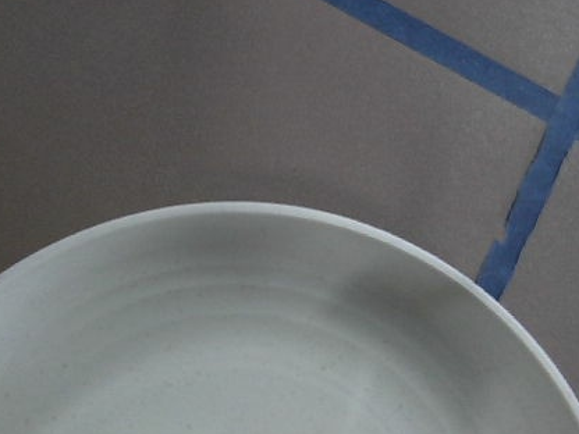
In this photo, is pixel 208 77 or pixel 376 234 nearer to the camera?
pixel 376 234

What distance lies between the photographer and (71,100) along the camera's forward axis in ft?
0.63

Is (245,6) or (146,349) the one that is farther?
(245,6)

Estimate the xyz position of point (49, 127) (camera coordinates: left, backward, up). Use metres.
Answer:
(0.071, -0.190, 0.027)

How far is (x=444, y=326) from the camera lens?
0.18 meters

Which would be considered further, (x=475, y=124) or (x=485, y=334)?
(x=475, y=124)

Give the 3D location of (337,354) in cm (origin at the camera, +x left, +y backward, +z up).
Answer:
(-1.4, -18.5, -3.9)

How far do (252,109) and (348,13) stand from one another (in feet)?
0.15

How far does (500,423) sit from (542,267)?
5.3cm

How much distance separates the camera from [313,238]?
174 mm

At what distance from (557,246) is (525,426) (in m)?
0.06

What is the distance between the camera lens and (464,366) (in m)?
0.18

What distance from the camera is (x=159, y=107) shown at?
19.6 centimetres

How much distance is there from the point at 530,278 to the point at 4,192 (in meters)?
0.16

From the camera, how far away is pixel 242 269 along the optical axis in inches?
7.01

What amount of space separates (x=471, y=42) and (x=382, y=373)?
0.359ft

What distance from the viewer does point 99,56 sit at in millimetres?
195

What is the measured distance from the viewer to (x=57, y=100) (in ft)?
0.63

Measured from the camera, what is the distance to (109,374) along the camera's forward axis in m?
0.17

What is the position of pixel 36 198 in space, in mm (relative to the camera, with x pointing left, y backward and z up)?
(74, -185, 6)

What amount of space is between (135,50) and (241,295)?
82mm
